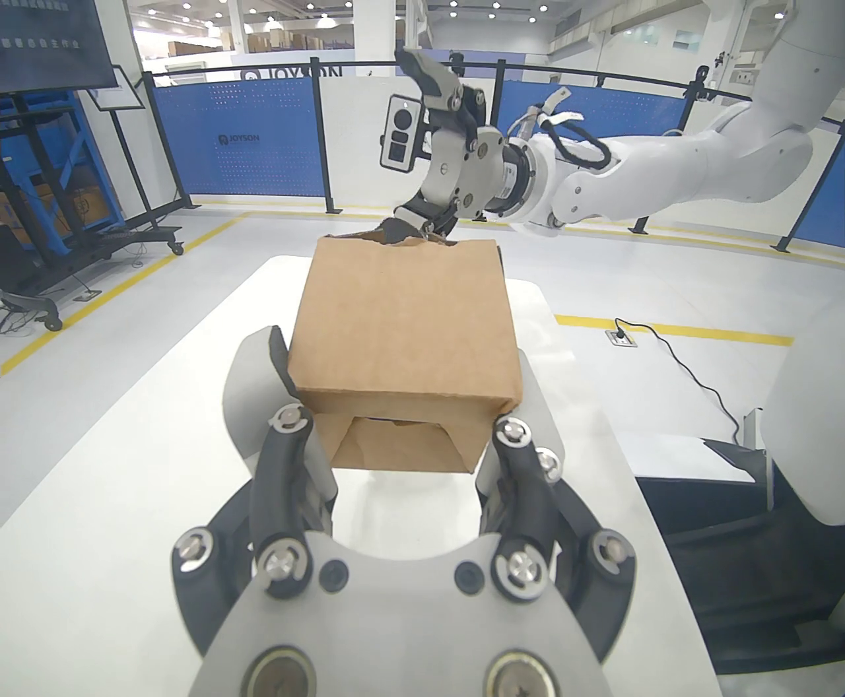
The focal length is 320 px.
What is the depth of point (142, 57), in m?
2.636
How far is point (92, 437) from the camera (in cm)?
32.2
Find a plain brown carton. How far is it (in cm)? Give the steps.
Pixel: (403, 362)
Edge pixels: (290, 354), (517, 355)
Apparent span = √((517 - 290)² + (355 - 354)²) = 227 px
True span ≈ 7.6 cm
Distance = focal length · true span / apparent span = 320 · 7.6 / 227 = 10.7 cm
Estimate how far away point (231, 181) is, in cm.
294.6
